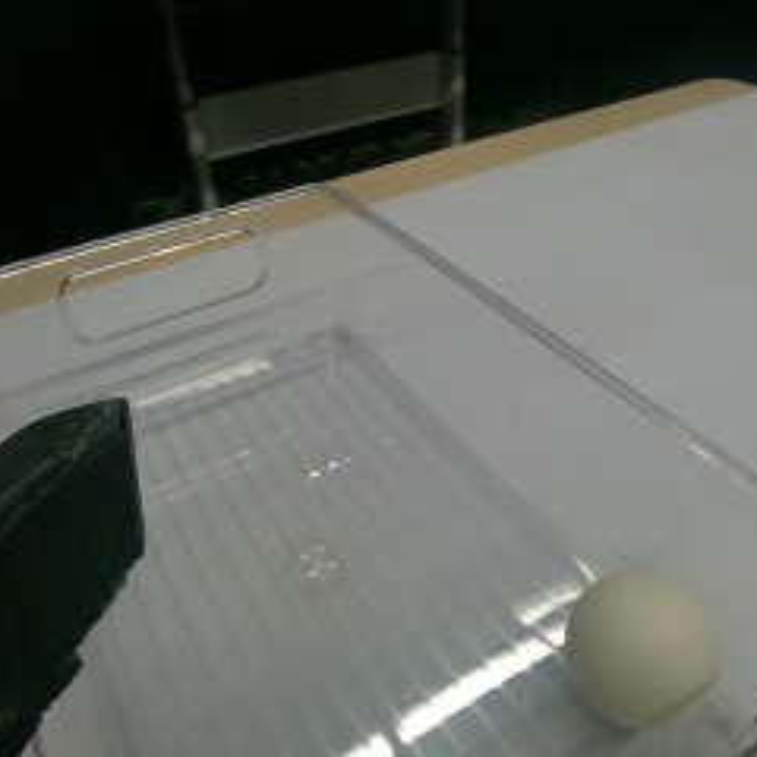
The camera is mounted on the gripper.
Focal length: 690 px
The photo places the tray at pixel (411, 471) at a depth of 0.276m.
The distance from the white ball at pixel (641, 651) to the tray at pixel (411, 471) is 0.123m.
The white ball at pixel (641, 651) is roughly 0.039m across.
